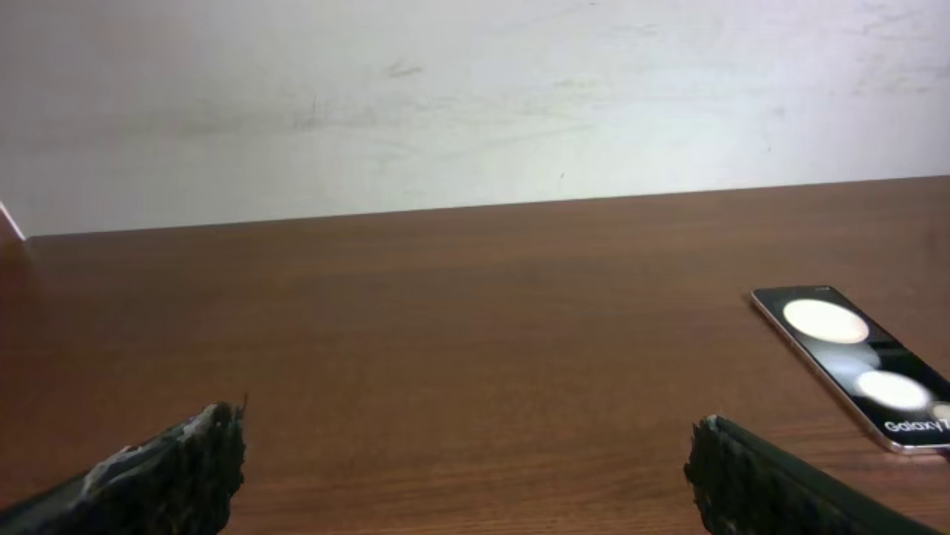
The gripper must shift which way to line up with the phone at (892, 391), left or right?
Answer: For alignment with the phone at (892, 391), the direction of travel is right.
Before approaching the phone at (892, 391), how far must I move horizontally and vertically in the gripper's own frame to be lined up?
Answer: Aligning the claw with the phone at (892, 391) in the gripper's own frame takes 10.8 in right and 5.4 in down.
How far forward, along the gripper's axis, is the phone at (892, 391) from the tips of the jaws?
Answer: The phone at (892, 391) lies ahead of the gripper tips, along the gripper axis, by 6.9 in.
